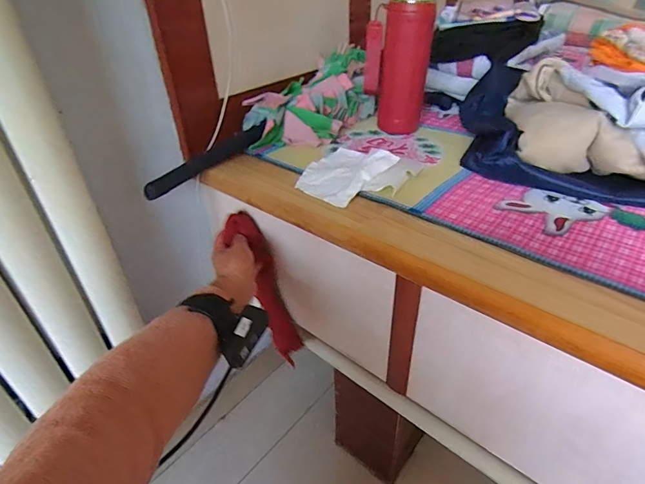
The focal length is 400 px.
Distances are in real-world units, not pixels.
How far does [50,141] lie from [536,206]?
56.1cm

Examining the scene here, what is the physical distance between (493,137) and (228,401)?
897 mm

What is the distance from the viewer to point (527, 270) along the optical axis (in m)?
0.402

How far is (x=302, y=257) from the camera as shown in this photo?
2.327 ft

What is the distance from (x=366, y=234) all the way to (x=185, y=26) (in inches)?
16.21

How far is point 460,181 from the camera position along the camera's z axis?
560 mm

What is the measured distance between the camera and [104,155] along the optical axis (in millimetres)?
568

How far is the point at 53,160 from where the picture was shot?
17.33 inches

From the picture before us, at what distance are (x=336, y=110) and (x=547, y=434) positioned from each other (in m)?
0.593

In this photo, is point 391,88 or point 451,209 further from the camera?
point 391,88

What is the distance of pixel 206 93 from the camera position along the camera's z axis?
2.123 ft

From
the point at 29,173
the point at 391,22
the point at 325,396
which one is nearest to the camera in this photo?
the point at 29,173

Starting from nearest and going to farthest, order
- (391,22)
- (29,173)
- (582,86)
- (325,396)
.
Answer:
1. (29,173)
2. (582,86)
3. (391,22)
4. (325,396)

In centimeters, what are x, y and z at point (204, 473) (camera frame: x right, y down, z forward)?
(-26.6, 52.3, 90.8)

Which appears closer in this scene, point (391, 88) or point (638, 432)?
point (638, 432)

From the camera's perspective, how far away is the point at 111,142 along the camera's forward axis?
57.2 centimetres

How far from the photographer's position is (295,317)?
73.3 centimetres

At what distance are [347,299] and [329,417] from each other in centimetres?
42.0

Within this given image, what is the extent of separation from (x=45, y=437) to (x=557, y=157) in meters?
0.601

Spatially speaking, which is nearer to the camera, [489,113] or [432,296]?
[432,296]

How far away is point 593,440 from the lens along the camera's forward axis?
0.421m

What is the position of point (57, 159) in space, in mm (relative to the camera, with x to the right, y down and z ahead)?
(-292, -91, 443)

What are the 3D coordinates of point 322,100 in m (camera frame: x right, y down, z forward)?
(0.001, -0.255, 0.728)
